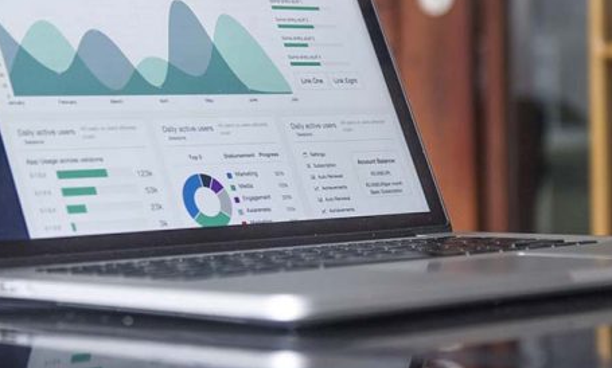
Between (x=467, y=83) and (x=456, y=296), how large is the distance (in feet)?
7.36

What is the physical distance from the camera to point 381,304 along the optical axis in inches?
19.4

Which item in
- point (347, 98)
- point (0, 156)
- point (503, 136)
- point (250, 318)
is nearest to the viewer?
point (250, 318)

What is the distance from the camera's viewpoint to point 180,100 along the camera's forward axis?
745mm

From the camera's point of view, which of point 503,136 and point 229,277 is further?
point 503,136

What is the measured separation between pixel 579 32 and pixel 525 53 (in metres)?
0.13

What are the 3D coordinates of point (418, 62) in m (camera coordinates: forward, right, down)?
(2.75, 0.21, -0.23)

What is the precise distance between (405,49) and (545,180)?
385 mm

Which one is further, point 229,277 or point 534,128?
point 534,128

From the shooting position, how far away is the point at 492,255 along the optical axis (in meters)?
0.65

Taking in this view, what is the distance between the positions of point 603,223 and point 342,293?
1.82m

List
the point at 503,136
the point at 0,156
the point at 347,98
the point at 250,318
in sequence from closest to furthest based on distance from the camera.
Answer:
1. the point at 250,318
2. the point at 0,156
3. the point at 347,98
4. the point at 503,136

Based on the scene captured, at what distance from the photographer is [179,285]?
0.51 metres

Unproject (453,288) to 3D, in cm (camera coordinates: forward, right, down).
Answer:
(52, 5, 4)

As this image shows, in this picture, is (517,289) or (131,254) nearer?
(517,289)

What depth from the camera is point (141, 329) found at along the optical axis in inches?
20.3

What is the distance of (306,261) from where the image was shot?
1.99 feet

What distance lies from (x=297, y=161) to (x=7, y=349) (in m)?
0.31

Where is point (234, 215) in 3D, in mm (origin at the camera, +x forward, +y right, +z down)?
(735, -36, 16)

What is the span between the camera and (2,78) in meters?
0.68

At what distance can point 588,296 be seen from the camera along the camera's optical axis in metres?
0.59

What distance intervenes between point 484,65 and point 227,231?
2.07 metres

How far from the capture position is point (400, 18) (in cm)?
277
